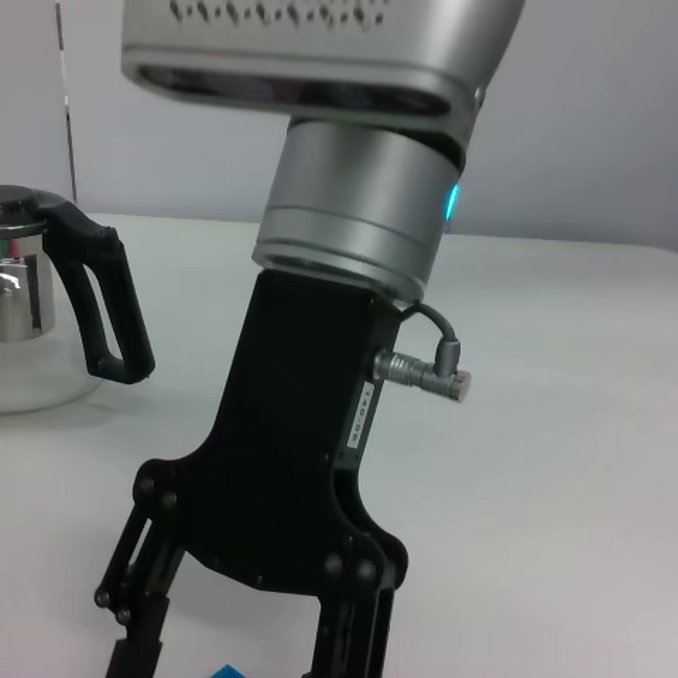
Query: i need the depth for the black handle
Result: Around 46.7 cm.
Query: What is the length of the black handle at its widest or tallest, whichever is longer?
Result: Around 10.7 cm.
